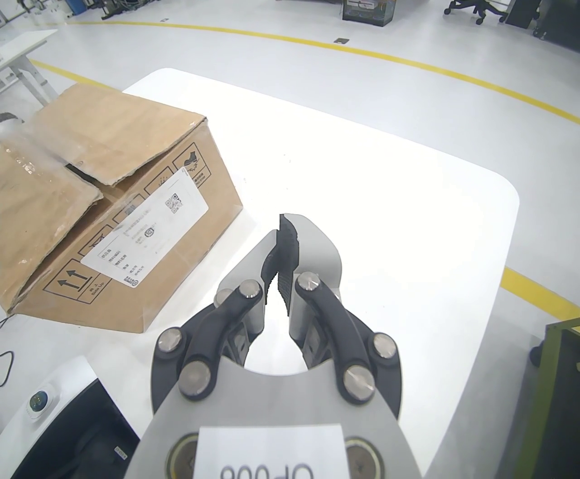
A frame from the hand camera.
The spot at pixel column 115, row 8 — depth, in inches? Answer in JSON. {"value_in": 131}
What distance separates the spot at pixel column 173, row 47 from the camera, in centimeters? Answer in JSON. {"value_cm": 228}
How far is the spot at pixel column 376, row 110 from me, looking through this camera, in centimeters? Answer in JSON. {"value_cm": 139}
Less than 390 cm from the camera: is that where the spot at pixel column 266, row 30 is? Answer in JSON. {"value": true}
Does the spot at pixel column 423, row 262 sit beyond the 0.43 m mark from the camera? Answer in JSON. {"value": false}
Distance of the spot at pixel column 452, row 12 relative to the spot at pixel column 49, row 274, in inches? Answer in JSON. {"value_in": 150}
